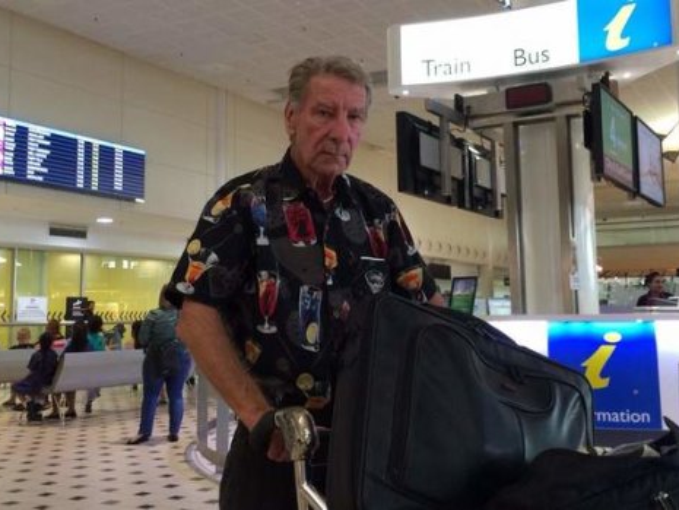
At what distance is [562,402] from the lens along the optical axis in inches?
39.3

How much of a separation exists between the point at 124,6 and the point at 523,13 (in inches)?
234

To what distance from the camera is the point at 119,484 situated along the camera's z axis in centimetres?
541

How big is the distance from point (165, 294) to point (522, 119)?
13.8ft

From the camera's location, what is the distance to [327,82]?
126cm

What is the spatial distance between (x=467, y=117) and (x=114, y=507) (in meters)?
3.43

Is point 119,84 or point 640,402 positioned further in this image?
point 119,84

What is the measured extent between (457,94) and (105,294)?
9702 mm

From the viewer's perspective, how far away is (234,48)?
33.8 feet

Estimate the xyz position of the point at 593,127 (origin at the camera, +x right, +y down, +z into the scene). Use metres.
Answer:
(1.43, -0.71, 4.09)

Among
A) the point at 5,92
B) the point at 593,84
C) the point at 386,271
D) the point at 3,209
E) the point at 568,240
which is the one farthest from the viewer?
the point at 3,209

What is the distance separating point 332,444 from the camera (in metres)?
0.87

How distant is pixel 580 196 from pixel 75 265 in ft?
32.1

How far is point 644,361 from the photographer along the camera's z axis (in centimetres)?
438

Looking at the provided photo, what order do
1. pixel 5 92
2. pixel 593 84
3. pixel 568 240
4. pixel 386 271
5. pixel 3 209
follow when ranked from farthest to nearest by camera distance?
pixel 3 209, pixel 5 92, pixel 568 240, pixel 593 84, pixel 386 271

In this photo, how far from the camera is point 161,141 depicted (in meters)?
11.1

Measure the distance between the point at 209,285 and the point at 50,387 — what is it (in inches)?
321

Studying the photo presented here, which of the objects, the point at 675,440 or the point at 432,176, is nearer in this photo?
the point at 675,440

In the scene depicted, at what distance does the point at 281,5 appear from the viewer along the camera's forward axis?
29.1 feet

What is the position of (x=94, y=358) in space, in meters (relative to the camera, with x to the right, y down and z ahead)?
(-2.94, 1.24, 8.96)

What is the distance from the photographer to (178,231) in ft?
43.0

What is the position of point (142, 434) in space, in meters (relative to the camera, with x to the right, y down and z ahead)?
(-1.91, 1.75, 7.24)

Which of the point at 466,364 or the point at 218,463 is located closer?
the point at 466,364
